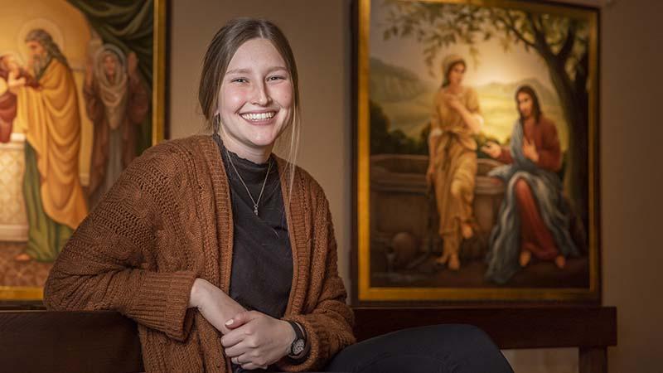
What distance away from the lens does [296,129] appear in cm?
248

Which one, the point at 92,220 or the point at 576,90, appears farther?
the point at 576,90

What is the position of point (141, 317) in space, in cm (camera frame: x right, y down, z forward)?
(-44, 31, 207)

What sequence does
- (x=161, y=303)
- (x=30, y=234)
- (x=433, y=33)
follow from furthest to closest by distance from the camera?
(x=433, y=33), (x=30, y=234), (x=161, y=303)

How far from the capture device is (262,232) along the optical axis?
2365 millimetres

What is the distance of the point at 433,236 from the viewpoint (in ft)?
17.6

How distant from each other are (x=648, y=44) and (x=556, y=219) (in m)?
1.48

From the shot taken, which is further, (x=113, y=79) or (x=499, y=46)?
(x=499, y=46)

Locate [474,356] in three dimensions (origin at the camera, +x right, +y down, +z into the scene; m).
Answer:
(0.35, 0.41, 2.15)

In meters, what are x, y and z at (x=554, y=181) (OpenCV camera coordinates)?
(1.44, -0.03, 5.75)

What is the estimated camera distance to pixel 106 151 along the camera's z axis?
15.5 ft

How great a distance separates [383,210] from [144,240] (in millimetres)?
3198

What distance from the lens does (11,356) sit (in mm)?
1900

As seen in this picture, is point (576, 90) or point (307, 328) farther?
point (576, 90)

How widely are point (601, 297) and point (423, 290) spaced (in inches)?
54.3

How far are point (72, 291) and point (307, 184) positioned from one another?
754 millimetres

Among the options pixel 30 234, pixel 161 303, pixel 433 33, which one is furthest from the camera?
pixel 433 33

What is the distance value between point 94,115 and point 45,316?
2.92m

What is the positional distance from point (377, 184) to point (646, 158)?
2.11 metres

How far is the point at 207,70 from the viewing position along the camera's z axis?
238 centimetres

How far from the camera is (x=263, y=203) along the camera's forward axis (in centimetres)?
243

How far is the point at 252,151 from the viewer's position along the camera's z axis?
2.40 meters

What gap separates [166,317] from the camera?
2057mm
